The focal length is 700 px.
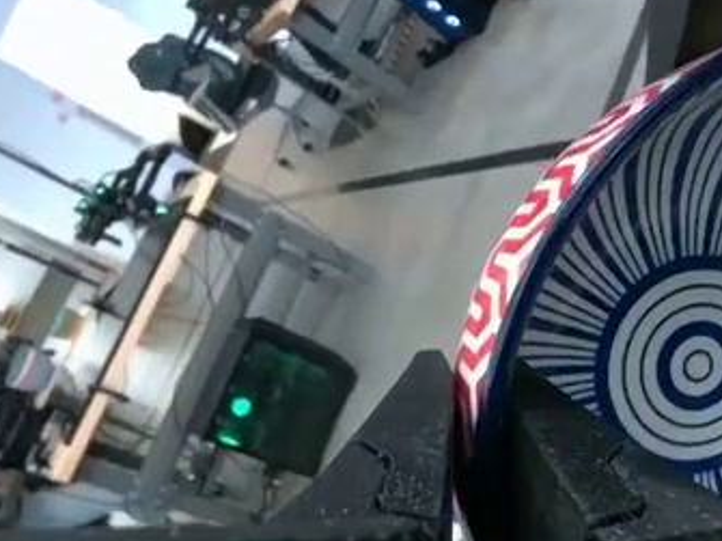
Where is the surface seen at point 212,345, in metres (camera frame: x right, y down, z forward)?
(-0.534, 0.273, 2.564)

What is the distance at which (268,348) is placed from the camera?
98.40 inches

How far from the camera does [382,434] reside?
77 mm

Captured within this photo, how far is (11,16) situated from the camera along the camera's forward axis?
3.876 m

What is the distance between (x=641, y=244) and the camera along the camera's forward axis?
0.417 ft

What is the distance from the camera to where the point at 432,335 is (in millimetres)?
2300

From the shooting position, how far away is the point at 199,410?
249.8 centimetres

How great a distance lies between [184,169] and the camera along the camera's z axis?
104.75 inches

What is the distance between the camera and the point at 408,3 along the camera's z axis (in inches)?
115.32

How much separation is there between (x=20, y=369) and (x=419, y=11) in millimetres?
2078

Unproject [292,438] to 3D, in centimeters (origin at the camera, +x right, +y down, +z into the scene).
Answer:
(-24.7, 61.2, 256.5)

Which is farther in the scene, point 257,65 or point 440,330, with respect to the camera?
point 257,65

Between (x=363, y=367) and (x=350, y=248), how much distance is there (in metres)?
0.735

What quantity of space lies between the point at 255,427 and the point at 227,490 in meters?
0.466

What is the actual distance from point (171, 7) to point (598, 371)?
438.9 cm

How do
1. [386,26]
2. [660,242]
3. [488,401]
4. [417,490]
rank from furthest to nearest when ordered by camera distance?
[386,26] → [660,242] → [488,401] → [417,490]

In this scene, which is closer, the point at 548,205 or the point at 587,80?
the point at 548,205

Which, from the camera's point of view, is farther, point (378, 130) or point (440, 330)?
point (378, 130)

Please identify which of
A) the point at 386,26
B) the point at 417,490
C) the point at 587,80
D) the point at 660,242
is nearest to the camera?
the point at 417,490

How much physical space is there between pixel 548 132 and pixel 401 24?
3.894 feet

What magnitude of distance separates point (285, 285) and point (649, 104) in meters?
2.847

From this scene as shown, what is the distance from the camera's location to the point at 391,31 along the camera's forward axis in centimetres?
318.2

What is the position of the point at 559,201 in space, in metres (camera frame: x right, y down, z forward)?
(0.027, -0.009, 0.094)
